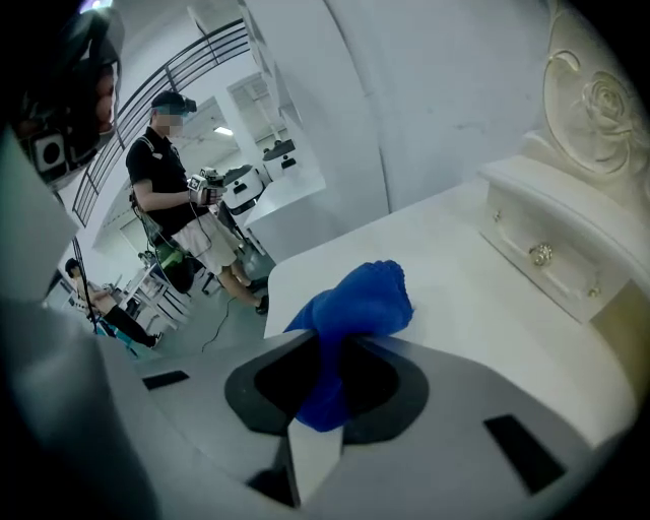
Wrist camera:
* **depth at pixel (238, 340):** 1201 mm
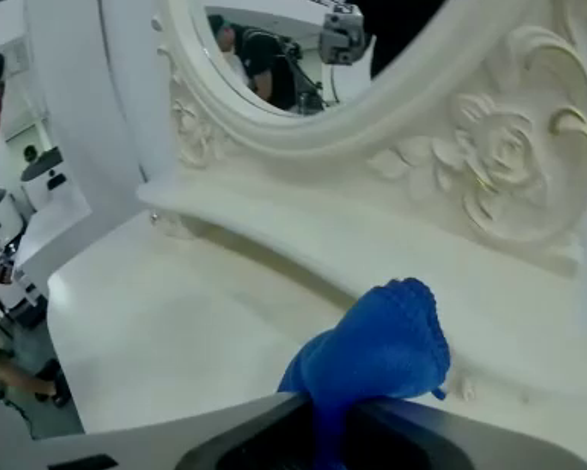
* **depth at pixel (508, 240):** 172 mm
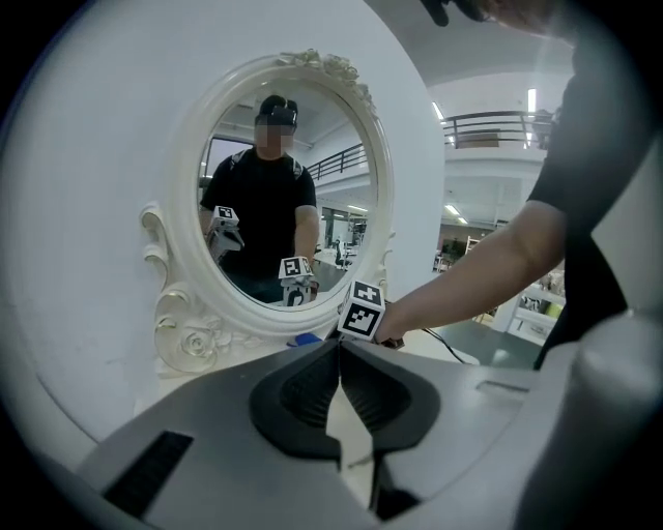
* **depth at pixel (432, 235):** 903 mm
